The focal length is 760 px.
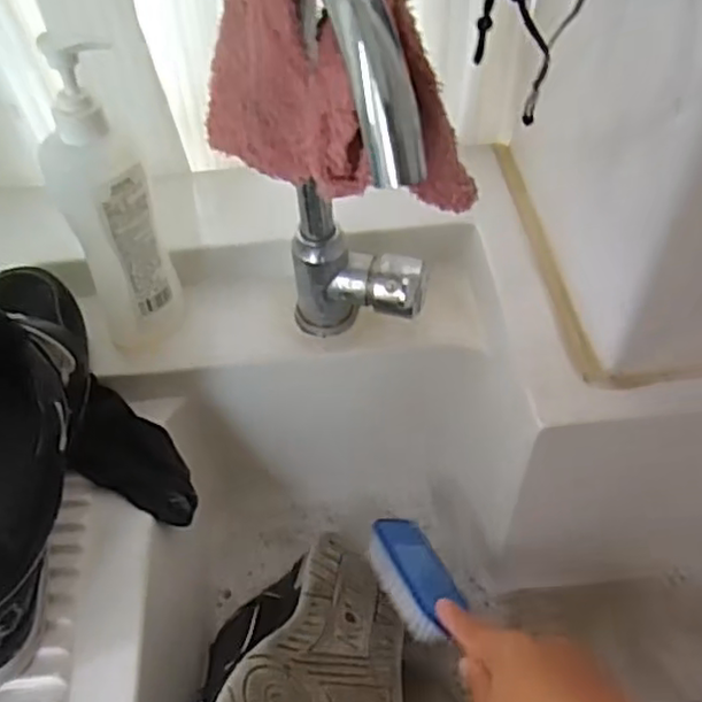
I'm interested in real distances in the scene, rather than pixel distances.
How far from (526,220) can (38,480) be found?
406 mm

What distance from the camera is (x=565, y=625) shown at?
617mm

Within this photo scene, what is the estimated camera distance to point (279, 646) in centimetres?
47.2

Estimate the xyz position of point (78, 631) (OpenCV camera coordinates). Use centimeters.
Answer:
(-16.7, 17.2, 46.2)

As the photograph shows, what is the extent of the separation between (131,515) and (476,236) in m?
0.337

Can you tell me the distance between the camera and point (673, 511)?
65.0 cm

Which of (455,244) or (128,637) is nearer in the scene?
(128,637)

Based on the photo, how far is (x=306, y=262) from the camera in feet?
1.784

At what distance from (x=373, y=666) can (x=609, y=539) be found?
0.281 m

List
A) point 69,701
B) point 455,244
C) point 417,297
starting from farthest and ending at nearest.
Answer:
point 455,244 > point 417,297 > point 69,701

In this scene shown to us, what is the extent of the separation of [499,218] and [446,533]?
27.1 cm

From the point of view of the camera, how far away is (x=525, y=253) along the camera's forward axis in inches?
22.97

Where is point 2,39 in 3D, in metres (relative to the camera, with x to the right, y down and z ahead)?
(-0.254, -0.227, 0.544)

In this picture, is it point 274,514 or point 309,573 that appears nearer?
point 309,573

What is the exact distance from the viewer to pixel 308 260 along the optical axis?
1.774 ft

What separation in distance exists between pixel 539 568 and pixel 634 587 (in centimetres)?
9.3

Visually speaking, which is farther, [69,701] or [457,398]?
[457,398]

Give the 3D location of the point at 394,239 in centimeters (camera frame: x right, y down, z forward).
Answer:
(3.5, -9.1, 61.8)

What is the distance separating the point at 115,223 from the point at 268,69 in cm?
18.1

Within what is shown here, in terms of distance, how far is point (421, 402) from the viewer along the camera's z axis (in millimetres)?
647

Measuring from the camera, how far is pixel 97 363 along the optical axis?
579 millimetres

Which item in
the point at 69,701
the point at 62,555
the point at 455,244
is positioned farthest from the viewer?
the point at 455,244

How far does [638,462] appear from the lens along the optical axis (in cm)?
67.1
